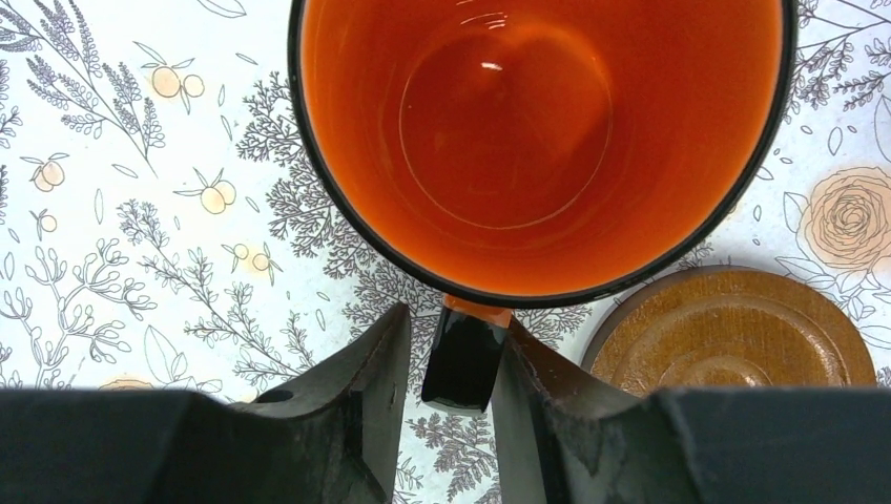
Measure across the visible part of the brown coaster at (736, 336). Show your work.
Actual size ≈ 9.1 cm
Edges: (595, 334), (852, 322)
Apparent size = sqrt((852 - 595)^2 + (334 - 322)^2) = 257 px
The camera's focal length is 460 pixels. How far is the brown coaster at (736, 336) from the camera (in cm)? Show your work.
Depth = focal length * actual size / apparent size = 460 * 9.1 / 257 = 16.3 cm
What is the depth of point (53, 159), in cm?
17.9
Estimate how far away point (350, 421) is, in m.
0.067
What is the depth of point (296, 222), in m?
0.178
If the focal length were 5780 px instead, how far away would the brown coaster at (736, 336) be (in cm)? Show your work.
Depth = focal length * actual size / apparent size = 5780 * 9.1 / 257 = 204.7 cm
